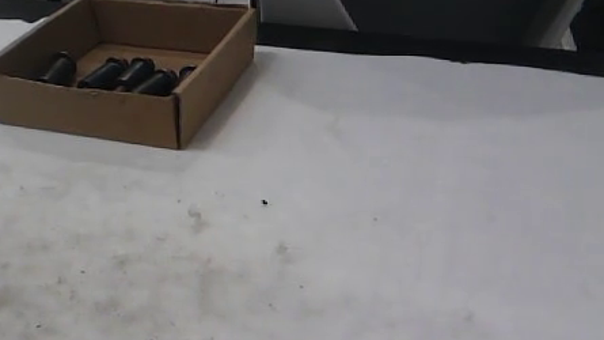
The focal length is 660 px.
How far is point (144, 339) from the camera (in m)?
0.318
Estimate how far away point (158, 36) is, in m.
0.570
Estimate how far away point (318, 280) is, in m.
0.344
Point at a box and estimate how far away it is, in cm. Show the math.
Pixel: (83, 112)
Edge pixels: (0, 50), (237, 81)
Size in the image = √((237 - 0)² + (81 - 50)²) = 239 px
Real size ≈ 17.3 cm
Depth = focal length × real size / size in the image = 660 × 17.3 / 239 = 47.8 cm
